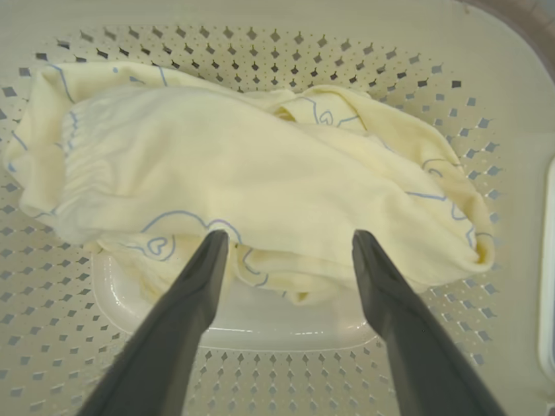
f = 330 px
Question: camera to pixel column 471, row 313 distance pls
Answer: Somewhere near 0.171 m.

Question: So how far is pixel column 374, row 87 from the clothes seen at column 267, row 174?
Answer: 0.083 m or so.

Question: Give an estimate of the distance between pixel column 216, row 62 and pixel column 343, row 220.
Answer: Around 0.108 m, point to point.

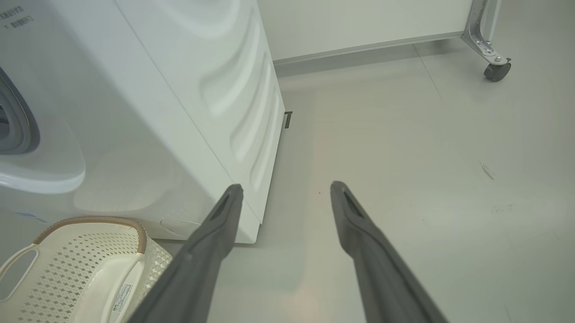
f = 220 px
Question: camera to the caster seen at column 496, row 72 distance pls
Answer: Somewhere near 0.570 m.

Question: So how far is the basket seen at column 89, row 269 from the caster seen at column 496, row 72?
Answer: 1.124 m or so.

Question: Give an estimate of the distance between pixel column 283, row 86 and the white washing machine seen at column 157, row 112.
Answer: Around 0.642 m, point to point.

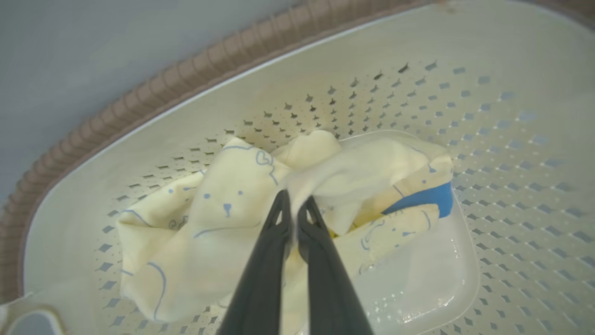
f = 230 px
Question: camera to pixel column 490, row 308 distance pls
Answer: Somewhere near 0.166 m.

Question: So how far is the basket seen at column 488, row 116 from pixel column 146, row 250?
Answer: 0.226 m or so.

Question: Give an estimate of the distance between pixel column 490, row 308 and pixel column 497, row 277.
Answer: Around 0.027 m, point to point.

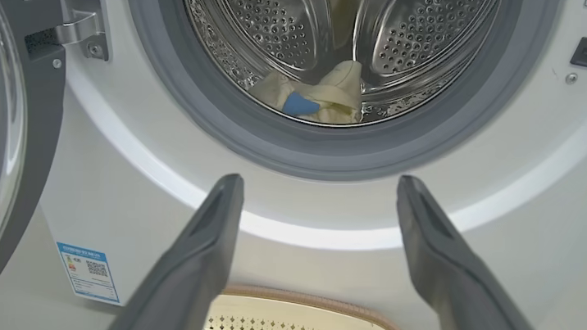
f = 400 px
Question: camera to pixel column 2, row 150 distance pls
Answer: Somewhere near 0.217 m.

Question: So how far is pixel column 341, row 255 from pixel column 2, row 150?
Answer: 0.315 m or so.

Question: Give an estimate of the distance between pixel column 388, row 241 and pixel column 64, row 257.
Answer: Around 0.388 m, point to point.

